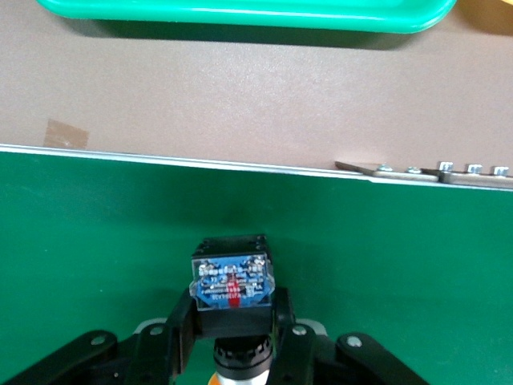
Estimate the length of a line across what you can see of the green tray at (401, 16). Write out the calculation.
True span ≈ 22.0 cm
Edges: (65, 16), (443, 16)
Span in the image = 443 - 65 = 378 px
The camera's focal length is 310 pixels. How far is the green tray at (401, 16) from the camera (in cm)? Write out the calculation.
Distance = focal length · true span / span in the image = 310 · 22.0 / 378 = 18.0 cm
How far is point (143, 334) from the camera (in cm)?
11.5
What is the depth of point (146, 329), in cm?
11.7
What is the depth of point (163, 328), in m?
0.117
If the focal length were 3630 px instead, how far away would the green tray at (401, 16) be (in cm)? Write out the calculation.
Distance = focal length · true span / span in the image = 3630 · 22.0 / 378 = 211.3 cm
